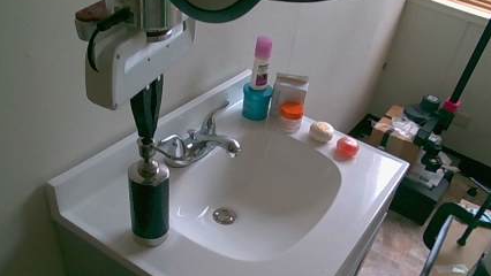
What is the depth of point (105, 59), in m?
0.483
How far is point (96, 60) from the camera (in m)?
0.480
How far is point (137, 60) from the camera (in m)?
0.532
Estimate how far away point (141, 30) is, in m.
0.516
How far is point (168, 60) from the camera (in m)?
0.597
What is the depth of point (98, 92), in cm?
50.7
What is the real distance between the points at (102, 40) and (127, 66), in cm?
4.6
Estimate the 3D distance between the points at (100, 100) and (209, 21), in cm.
16.6
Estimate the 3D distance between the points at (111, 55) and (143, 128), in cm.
16.6
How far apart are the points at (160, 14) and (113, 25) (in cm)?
5.4
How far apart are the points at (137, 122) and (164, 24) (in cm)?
16.2
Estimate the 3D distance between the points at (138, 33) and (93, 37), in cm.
6.1
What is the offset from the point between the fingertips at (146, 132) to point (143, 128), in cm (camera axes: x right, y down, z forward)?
-0.1, -0.4, -1.7
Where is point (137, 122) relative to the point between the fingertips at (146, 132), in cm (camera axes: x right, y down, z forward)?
-0.8, -1.1, -2.1
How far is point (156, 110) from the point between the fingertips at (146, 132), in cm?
4.0
